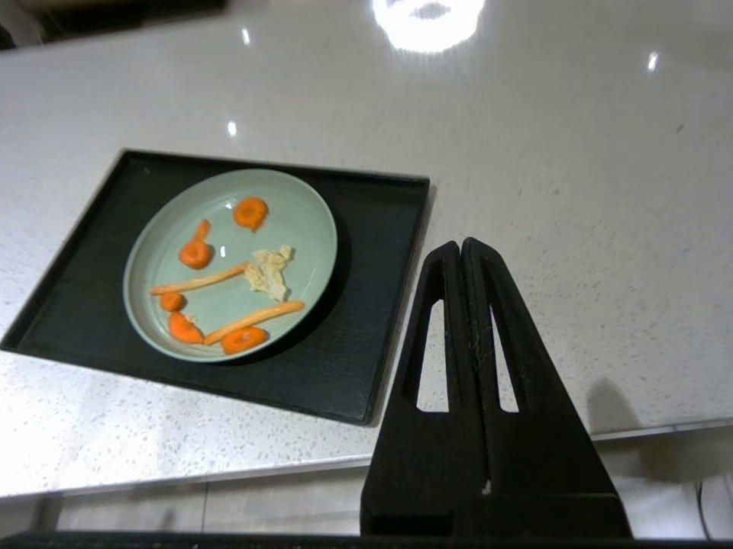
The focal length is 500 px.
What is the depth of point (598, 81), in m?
0.50
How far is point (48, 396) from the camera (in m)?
0.39
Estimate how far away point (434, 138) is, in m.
0.48
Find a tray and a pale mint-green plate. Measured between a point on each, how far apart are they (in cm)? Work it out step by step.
Tray: pixel (314, 376), depth ≈ 37.4 cm
Pale mint-green plate: pixel (300, 226), depth ≈ 45.1 cm
Difference across the image ≈ 12.6 cm
Depth difference = 45.1 − 37.4 = 7.7 cm
Distance = √(difference across the image² + depth difference²) = √(12.6² + 7.7²) = 14.8 cm
